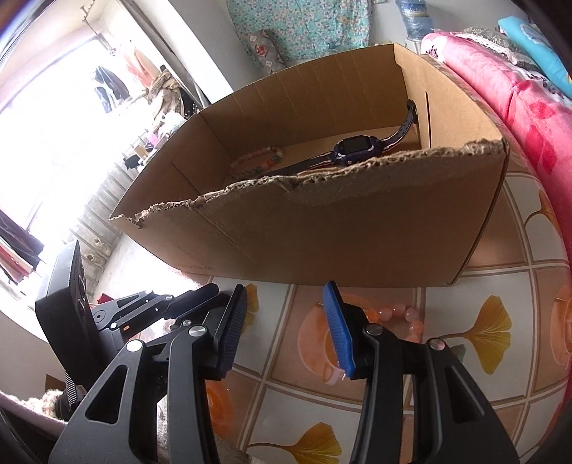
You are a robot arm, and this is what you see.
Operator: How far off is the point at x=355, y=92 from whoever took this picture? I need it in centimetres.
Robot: 21.4
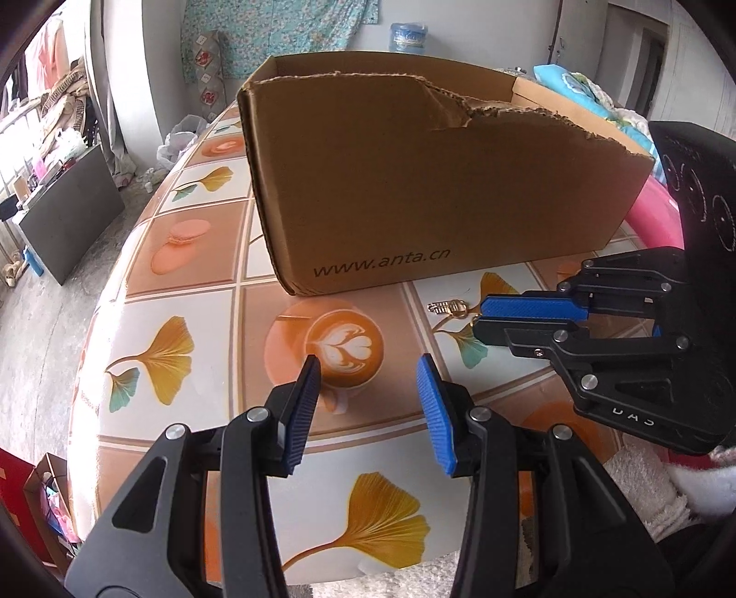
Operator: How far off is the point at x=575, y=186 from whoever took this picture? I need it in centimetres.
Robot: 13.1
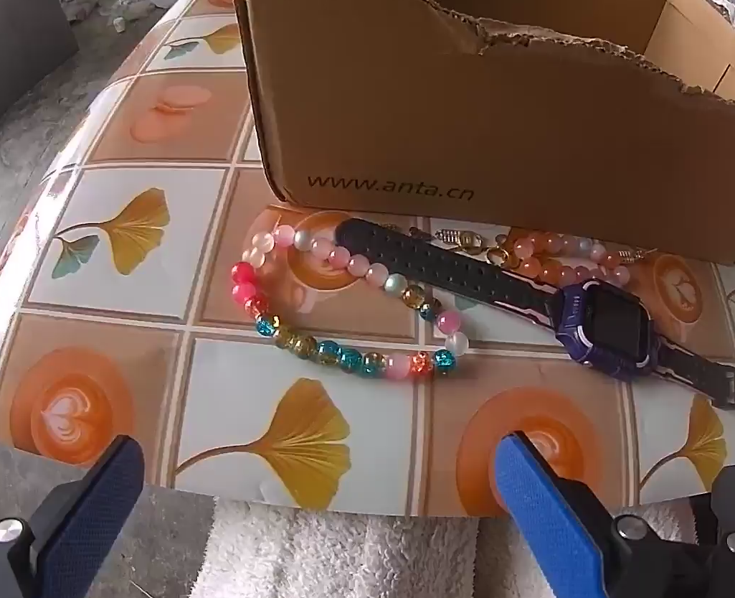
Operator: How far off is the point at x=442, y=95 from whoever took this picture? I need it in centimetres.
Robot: 14.7
